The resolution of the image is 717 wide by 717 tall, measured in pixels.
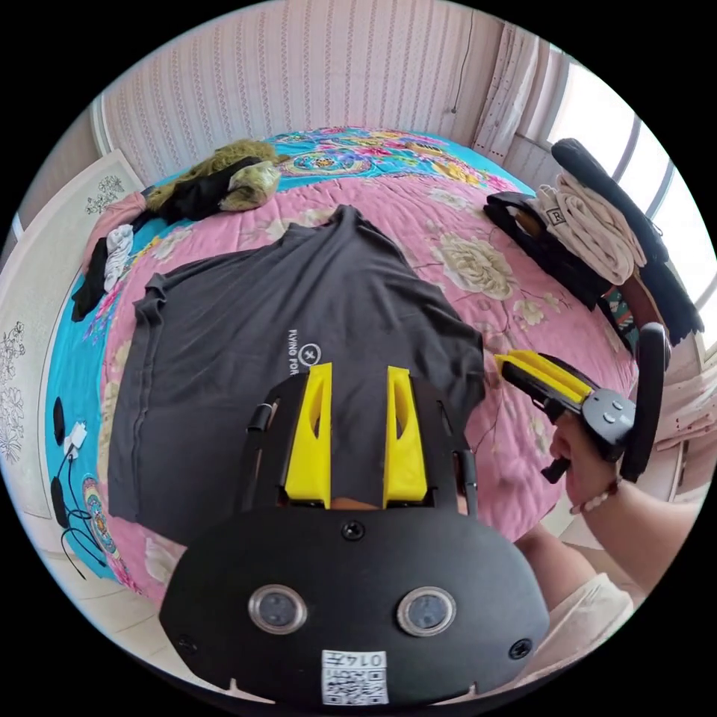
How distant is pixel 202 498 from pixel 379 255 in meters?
0.430

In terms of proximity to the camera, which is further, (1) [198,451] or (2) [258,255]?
(2) [258,255]

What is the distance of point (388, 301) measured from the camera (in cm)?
29.1

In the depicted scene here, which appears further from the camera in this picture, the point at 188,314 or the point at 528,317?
the point at 528,317

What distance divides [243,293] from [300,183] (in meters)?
0.421

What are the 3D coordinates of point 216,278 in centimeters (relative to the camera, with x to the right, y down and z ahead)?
(-24.2, -14.3, 28.5)

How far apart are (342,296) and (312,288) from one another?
44 millimetres

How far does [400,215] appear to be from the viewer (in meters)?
0.379

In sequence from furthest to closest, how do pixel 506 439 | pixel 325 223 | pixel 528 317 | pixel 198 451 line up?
pixel 325 223 > pixel 528 317 > pixel 506 439 > pixel 198 451

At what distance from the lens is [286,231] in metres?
0.304

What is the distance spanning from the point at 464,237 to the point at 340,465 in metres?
0.483

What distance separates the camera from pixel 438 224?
380 mm

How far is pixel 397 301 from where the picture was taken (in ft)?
0.962

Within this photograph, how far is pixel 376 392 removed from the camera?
9.16 inches

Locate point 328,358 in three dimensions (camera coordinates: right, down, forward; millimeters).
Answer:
(-39, -7, 246)

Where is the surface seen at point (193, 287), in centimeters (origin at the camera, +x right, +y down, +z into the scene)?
(-28.9, -13.3, 27.8)

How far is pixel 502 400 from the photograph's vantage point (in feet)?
0.800

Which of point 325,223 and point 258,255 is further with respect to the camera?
point 325,223

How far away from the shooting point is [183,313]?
0.260m

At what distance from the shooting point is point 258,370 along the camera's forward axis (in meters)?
0.232

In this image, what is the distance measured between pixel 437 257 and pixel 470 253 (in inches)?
3.31

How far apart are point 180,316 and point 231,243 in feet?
0.593

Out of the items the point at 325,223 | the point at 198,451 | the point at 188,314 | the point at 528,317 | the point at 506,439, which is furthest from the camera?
the point at 325,223
